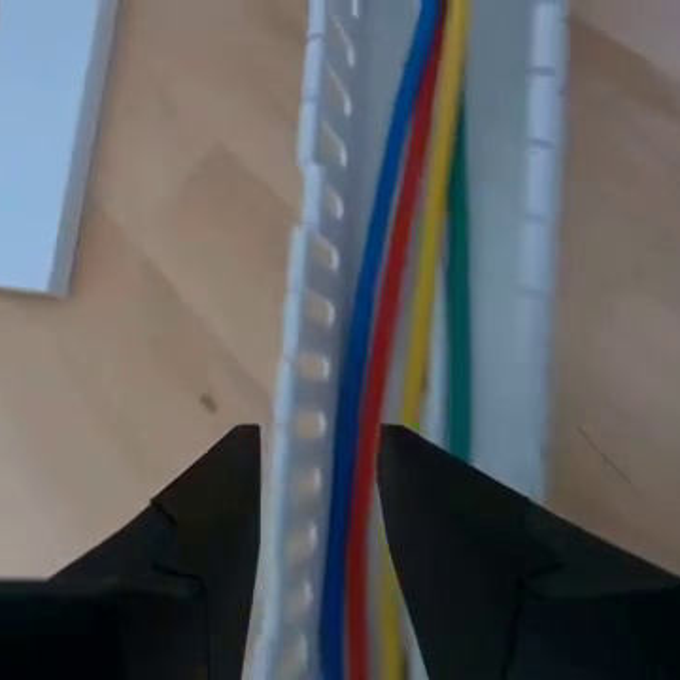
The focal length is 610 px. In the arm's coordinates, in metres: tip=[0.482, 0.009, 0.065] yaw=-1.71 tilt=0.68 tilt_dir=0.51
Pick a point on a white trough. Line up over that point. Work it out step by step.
White trough: pixel (524, 225)
Going straight down, the gripper lands at: (409, 453)
Error right in the picture ≈ 0.033 m
Error up in the picture ≈ 0.056 m
Picture right, in the arm's axes = (cos(yaw), sin(yaw)) = (cos(-1.71), sin(-1.71)) = (-0.139, -0.990)
Picture up, in the arm's axes = (-sin(yaw), cos(yaw)) = (0.990, -0.139)
Move = error right · picture right + error up · picture up = 0.033 · (-0.139, -0.990) + 0.056 · (0.990, -0.139) = (0.051, -0.040) m
New position = tip + move = (0.482, 0.009) + (0.051, -0.040) = (0.533, -0.031) m
Distance to move = √(0.051² + (-0.040)²) = 0.065 m
Lined up to begin with (within 0.02 m)? 0.065 ≥ 0.02, so no
